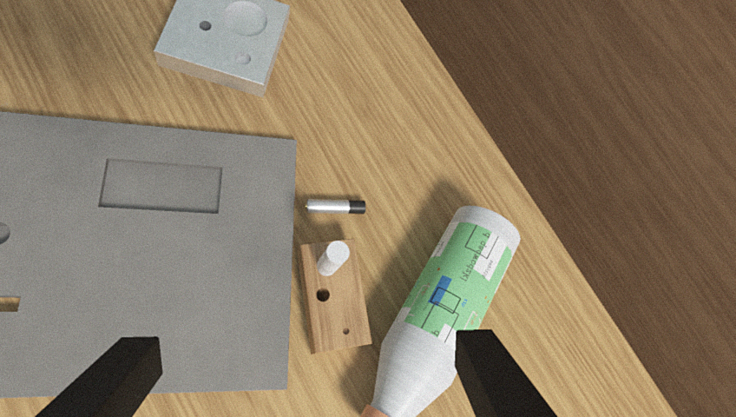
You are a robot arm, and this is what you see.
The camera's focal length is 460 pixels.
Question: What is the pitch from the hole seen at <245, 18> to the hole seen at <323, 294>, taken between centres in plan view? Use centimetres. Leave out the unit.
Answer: 23

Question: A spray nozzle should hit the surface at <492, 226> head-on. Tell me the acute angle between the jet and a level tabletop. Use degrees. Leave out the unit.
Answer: 80

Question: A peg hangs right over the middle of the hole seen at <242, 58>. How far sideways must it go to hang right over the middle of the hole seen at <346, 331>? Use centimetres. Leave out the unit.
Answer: 22

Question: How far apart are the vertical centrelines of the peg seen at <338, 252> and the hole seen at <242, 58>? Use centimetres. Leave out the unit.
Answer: 17

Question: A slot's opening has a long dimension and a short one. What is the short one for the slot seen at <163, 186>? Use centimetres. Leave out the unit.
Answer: 4

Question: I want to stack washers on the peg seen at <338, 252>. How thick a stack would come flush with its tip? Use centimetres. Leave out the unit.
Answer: 4

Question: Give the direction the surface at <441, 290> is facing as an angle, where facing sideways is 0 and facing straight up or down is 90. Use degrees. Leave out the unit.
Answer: 57

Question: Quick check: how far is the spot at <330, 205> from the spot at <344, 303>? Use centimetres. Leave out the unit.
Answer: 7

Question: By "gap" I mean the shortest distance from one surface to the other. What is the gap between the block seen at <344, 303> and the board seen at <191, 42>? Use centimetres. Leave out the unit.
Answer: 13

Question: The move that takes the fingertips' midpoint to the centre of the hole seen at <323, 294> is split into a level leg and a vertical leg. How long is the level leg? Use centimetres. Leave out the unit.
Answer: 5

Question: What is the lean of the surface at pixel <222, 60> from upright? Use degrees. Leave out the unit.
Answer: 90

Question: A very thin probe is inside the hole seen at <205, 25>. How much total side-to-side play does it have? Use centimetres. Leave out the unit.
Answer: 1

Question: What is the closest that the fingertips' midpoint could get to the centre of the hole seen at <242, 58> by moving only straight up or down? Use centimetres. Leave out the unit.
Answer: 22

